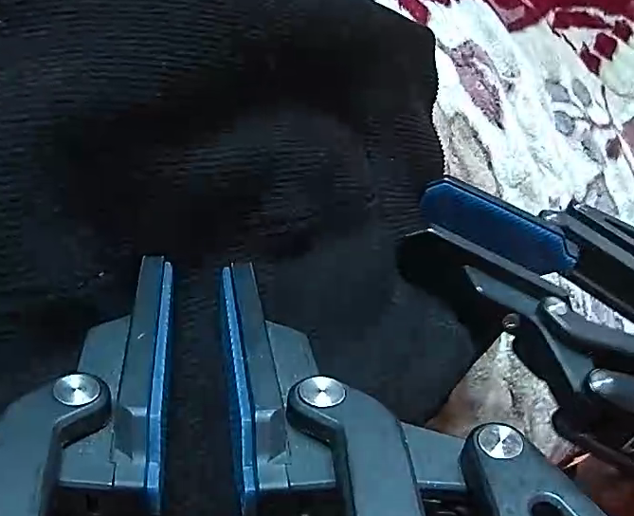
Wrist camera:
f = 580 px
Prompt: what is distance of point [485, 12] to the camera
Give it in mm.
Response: 366

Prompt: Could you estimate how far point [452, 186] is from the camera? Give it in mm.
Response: 192

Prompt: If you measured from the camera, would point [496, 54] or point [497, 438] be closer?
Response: point [497, 438]

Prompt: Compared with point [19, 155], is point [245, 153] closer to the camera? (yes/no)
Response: No.

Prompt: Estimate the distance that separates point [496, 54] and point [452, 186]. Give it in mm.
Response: 205

